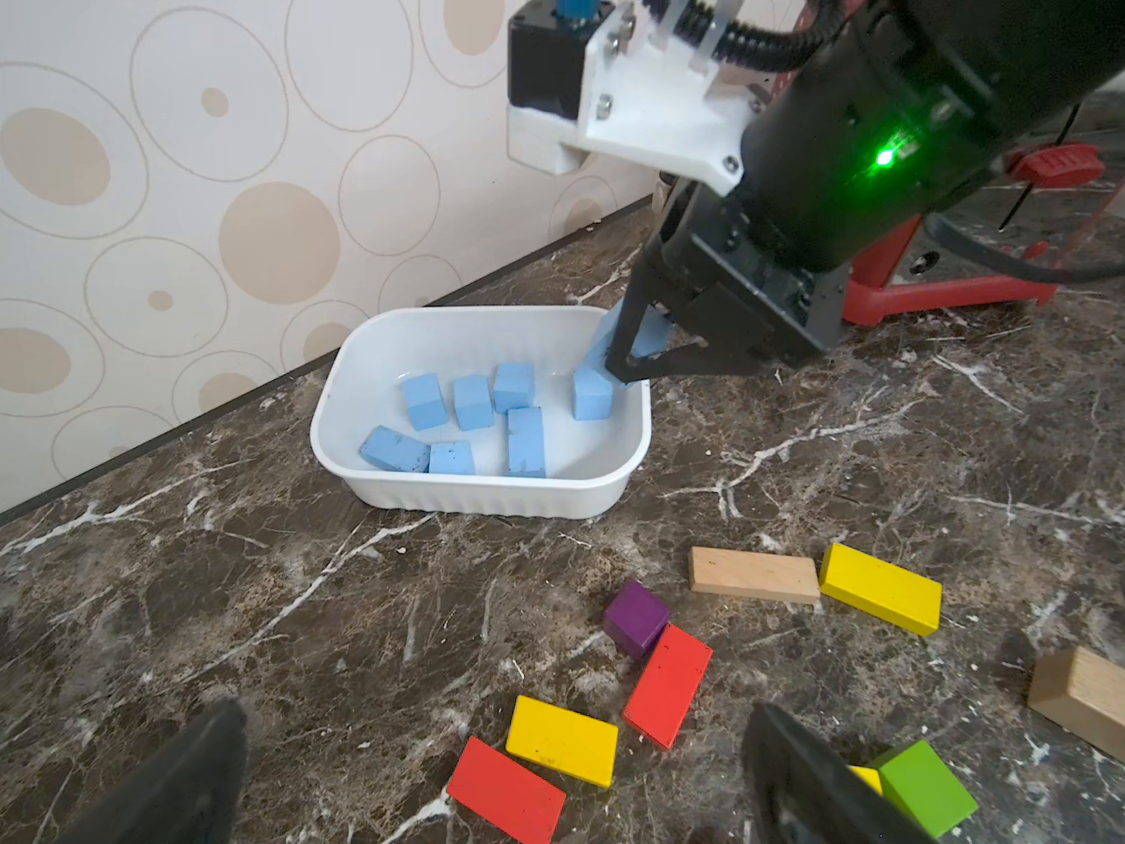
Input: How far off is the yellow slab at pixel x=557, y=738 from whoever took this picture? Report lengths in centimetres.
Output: About 28.3 centimetres from the camera.
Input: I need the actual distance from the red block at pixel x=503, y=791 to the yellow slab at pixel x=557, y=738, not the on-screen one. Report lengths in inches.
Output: Roughly 1.5 inches in a straight line.
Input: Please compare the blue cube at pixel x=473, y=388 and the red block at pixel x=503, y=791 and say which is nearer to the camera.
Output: The nearer one is the red block.
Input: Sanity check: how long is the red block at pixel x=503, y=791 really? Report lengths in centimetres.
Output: 5.9 centimetres, roughly.
